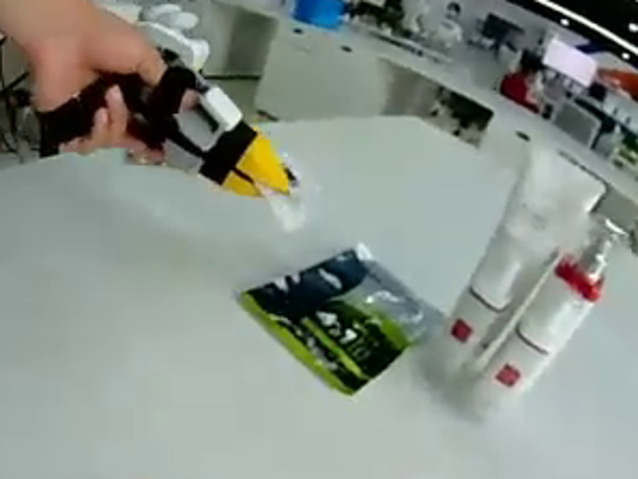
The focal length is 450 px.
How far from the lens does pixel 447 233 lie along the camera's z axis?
58.7 cm

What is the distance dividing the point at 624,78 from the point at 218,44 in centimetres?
452.6

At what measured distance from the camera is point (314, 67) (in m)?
2.844

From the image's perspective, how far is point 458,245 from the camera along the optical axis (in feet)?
1.857

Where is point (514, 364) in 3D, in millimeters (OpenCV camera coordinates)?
(133, 80, 278)

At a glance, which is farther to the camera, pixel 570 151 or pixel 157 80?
pixel 570 151

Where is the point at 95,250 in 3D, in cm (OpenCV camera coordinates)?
(-18.1, 0.5, 33.9)

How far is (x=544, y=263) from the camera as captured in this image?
292mm

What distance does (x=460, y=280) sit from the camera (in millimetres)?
490

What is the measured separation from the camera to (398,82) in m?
2.881

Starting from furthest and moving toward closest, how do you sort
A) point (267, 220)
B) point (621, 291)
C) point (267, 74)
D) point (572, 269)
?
point (267, 74) > point (621, 291) > point (267, 220) > point (572, 269)

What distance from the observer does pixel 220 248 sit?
1.298 feet

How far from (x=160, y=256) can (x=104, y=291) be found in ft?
0.210

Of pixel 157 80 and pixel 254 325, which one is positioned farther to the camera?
pixel 254 325

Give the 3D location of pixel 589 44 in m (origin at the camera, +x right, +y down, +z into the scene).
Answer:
(3.249, -2.411, 4.374)

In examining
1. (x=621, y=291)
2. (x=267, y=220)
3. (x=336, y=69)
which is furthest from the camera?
(x=336, y=69)

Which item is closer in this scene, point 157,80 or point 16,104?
point 157,80

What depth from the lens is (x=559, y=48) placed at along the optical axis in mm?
4113

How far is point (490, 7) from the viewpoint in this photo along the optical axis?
15.743 ft

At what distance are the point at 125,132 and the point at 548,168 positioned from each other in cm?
29.4

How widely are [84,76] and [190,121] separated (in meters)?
0.081

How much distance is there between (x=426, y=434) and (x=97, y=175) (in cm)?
39.9

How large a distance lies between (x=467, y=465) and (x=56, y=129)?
362 mm
